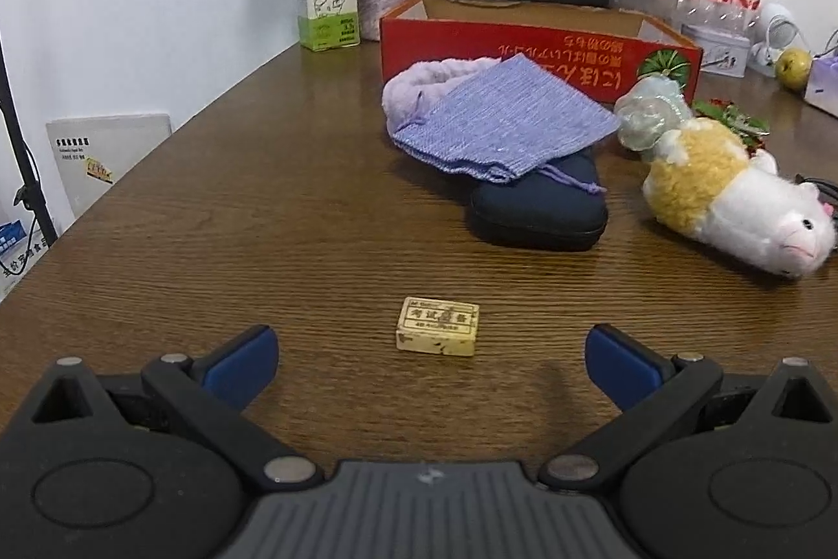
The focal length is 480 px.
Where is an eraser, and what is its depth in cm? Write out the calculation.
Location: (438, 327)
Edge pixels: (397, 323), (477, 331)
Span in pixels = sqrt((477 - 397)^2 + (331 - 323)^2) = 80 px
Actual span ≈ 3.1 cm
Distance from the camera = focal length * actual span / span in pixels = 480 * 3.1 / 80 = 18.6 cm
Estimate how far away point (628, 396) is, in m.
0.11
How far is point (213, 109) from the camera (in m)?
0.44
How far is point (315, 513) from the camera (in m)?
0.05
